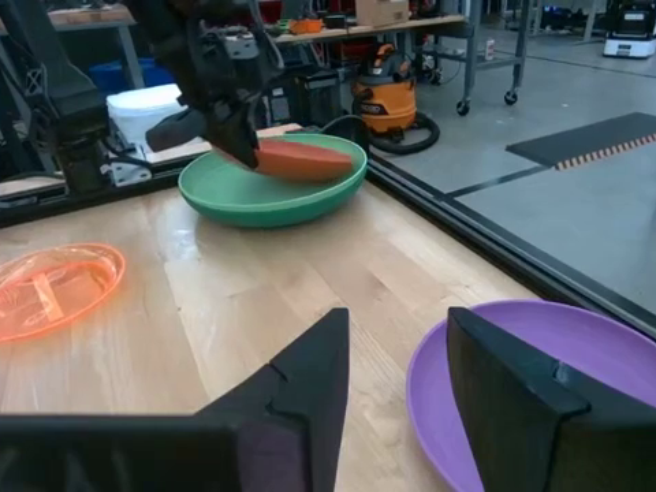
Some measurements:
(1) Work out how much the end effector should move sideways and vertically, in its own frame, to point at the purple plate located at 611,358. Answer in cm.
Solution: 18.0 cm right / 13.5 cm down.
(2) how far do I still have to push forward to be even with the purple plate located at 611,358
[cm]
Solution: 17.9 cm.
